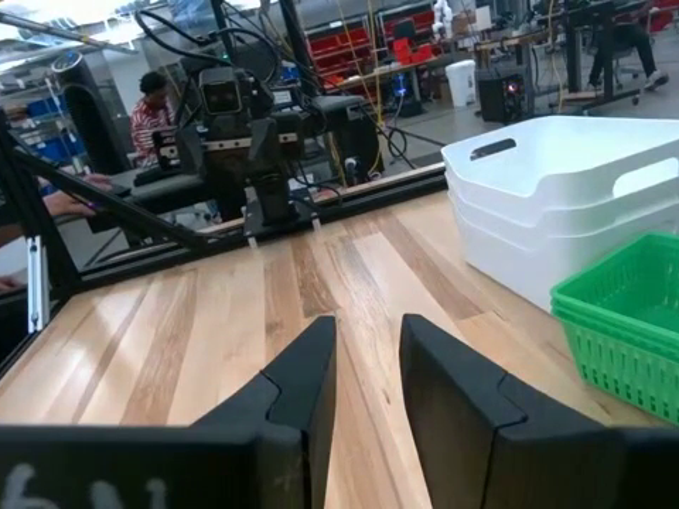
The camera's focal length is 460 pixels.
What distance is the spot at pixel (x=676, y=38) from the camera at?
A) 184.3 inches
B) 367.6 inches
A)
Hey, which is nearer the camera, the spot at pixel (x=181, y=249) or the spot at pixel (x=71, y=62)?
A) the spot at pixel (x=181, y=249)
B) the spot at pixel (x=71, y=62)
A)
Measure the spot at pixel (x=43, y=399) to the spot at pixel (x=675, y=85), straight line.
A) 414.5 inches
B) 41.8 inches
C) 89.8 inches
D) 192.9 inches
D)
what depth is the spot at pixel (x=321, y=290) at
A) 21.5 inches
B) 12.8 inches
A)
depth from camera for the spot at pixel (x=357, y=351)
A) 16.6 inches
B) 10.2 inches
A)
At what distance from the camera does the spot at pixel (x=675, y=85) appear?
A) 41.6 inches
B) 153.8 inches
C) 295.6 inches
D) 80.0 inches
B)
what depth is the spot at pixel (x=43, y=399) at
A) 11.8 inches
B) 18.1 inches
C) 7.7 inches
B)
